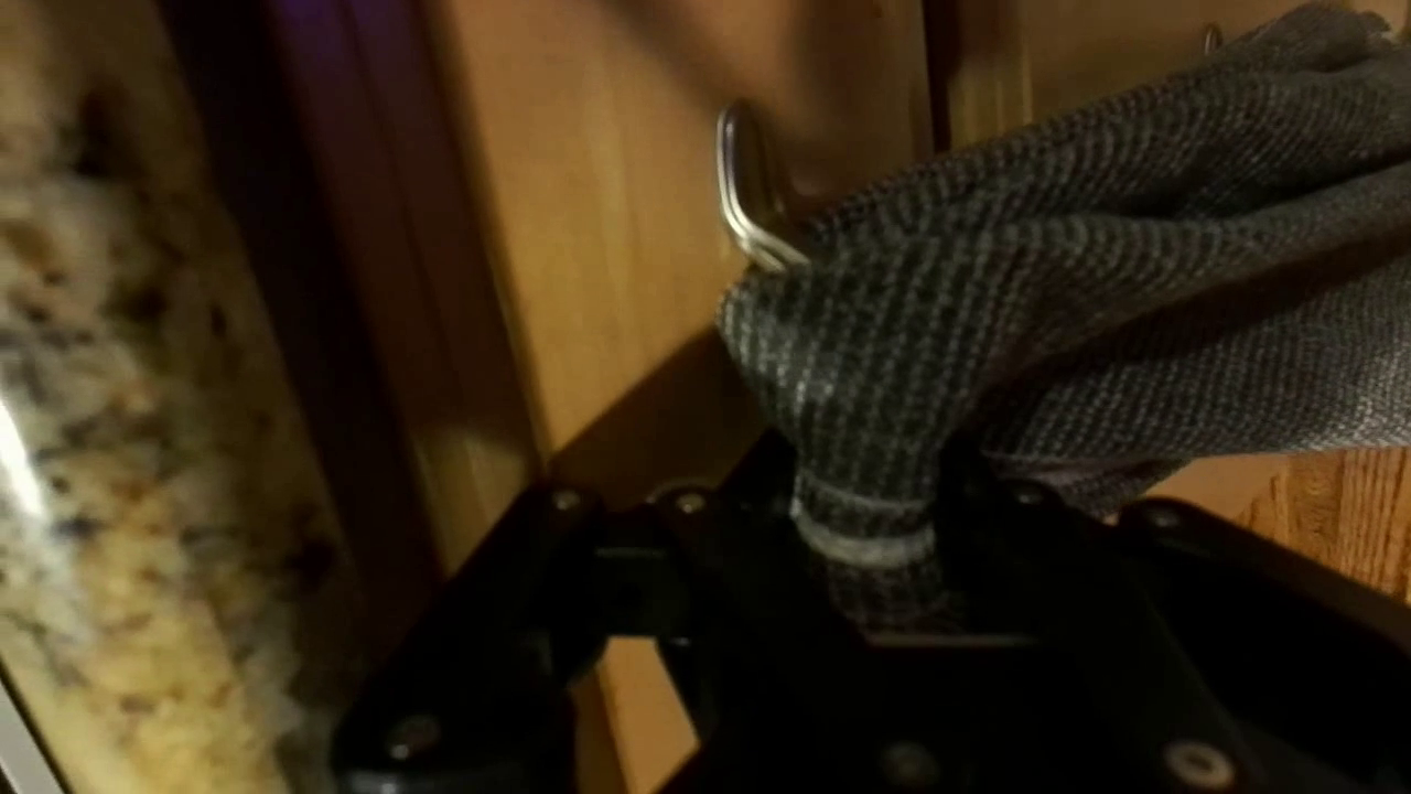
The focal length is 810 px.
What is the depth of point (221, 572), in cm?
8.4
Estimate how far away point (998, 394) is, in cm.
14.8
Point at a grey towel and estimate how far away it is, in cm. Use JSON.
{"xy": [1109, 293], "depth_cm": 13.6}
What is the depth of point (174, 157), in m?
0.080
